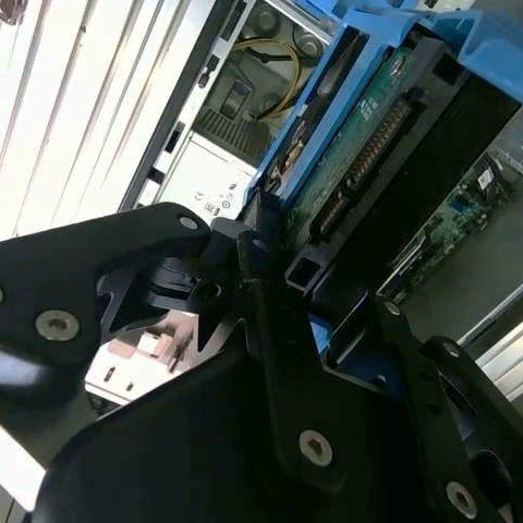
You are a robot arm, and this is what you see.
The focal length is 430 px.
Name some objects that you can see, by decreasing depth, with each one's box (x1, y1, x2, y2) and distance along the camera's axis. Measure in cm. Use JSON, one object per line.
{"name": "green circuit board", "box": [382, 169, 509, 302], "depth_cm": 50.5}
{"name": "green circuit board", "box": [285, 47, 414, 244], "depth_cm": 12.5}

